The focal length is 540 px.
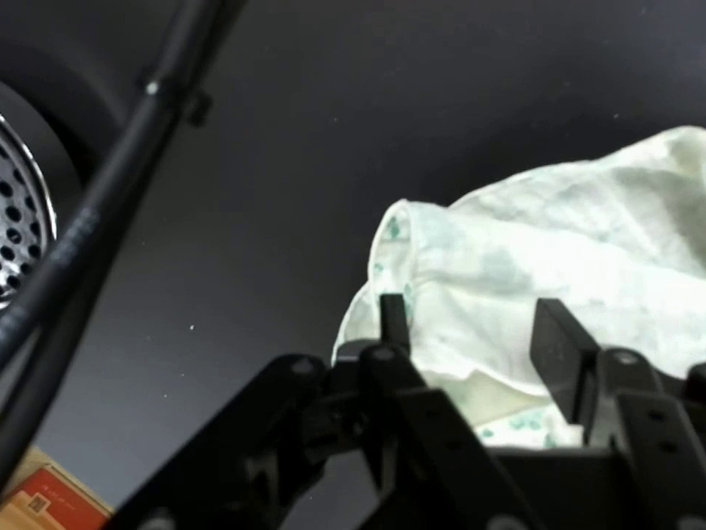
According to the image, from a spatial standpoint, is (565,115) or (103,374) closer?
(565,115)

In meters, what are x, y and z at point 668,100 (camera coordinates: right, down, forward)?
(0.098, -0.051, 0.164)

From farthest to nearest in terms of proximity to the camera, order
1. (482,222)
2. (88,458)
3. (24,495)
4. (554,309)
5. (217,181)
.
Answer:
(24,495), (88,458), (217,181), (482,222), (554,309)

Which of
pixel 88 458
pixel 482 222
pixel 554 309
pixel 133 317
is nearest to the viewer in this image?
pixel 554 309

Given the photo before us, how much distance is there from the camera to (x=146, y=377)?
256mm

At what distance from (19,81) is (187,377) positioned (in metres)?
0.137

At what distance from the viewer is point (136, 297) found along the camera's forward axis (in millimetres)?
238

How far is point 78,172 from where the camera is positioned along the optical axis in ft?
0.708

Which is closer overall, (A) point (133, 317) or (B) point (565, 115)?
(B) point (565, 115)

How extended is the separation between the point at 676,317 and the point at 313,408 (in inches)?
4.86

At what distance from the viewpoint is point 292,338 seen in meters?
0.230

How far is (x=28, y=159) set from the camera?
180 millimetres

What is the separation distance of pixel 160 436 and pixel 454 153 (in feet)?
0.650

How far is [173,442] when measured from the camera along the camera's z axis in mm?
270

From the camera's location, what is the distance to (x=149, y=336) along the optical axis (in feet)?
0.805

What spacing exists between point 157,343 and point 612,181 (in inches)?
7.75

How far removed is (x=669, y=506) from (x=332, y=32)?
6.24 inches

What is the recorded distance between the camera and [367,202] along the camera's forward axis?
0.650 ft

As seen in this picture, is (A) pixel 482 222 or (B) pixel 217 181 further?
(B) pixel 217 181

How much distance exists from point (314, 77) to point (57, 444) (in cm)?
23.4

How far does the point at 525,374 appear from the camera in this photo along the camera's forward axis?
174mm

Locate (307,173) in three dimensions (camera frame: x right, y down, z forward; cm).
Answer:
(-1.6, -3.3, 19.8)

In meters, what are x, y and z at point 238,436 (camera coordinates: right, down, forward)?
(-0.020, 0.030, 0.096)
